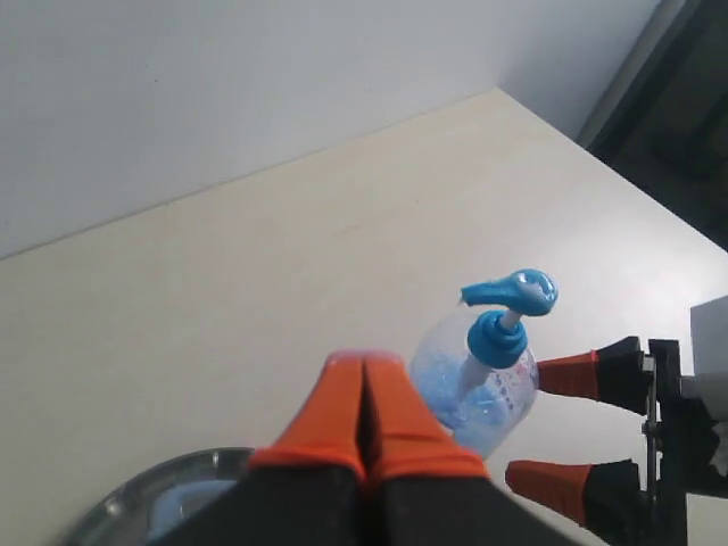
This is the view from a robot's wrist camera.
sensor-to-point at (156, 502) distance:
43.6 cm
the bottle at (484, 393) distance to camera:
36.2 cm
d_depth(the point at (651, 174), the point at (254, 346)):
151.8 cm
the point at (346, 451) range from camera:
8.0 cm
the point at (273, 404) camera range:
51.2 cm
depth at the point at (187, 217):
64.2 cm
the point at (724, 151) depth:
200.8 cm
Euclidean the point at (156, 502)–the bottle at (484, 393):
26.9 cm
